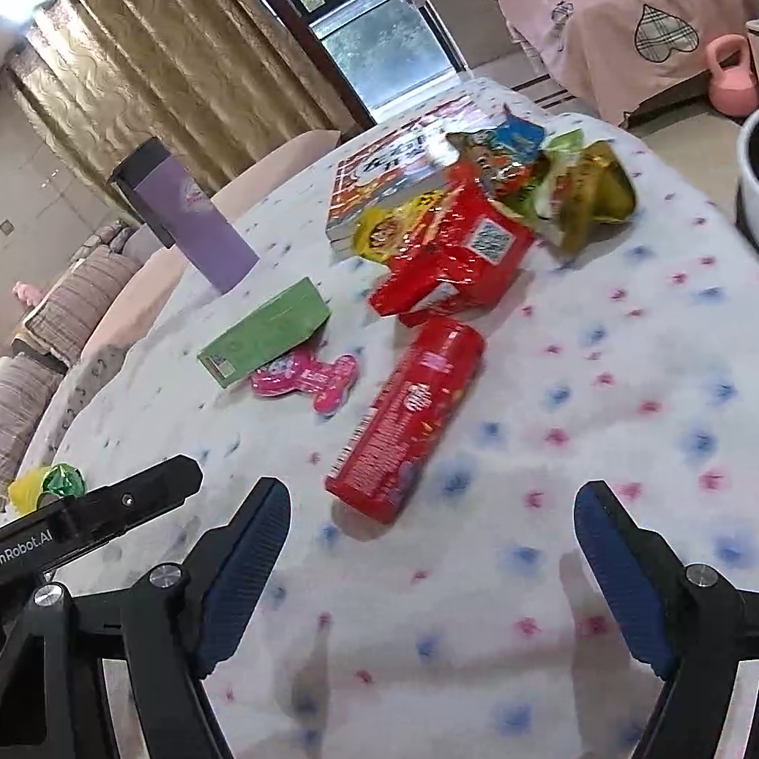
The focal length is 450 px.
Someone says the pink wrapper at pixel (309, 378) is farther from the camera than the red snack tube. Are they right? Yes.
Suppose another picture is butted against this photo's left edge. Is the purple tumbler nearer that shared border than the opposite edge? Yes.
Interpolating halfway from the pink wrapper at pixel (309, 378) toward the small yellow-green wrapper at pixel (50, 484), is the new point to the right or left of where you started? Left.
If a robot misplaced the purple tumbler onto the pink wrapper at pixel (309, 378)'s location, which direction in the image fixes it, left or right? Left.
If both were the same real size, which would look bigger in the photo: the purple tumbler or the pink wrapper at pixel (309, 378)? The pink wrapper.
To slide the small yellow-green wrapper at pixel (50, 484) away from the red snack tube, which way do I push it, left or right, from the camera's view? Left.
